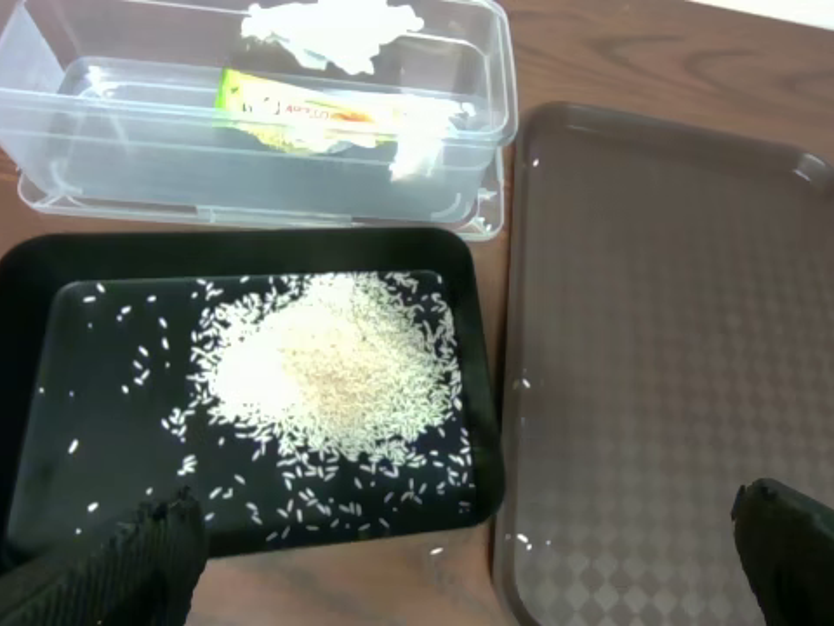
Is the brown tray at <702, 371> rightward of where the gripper currently is? Answer in JSON.
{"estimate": true}

remaining end effector advance to the black tray at <16, 486>? Measure in m. Answer in JSON.
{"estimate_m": 0.155}

Does the black tray at <16, 486> appear on the left or right relative to the tool tip? Answer in JSON.
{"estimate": "left"}

How far must you still advance to be level with the brown tray at <702, 371>? Measure in m. Answer in JSON.
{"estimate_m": 0.270}

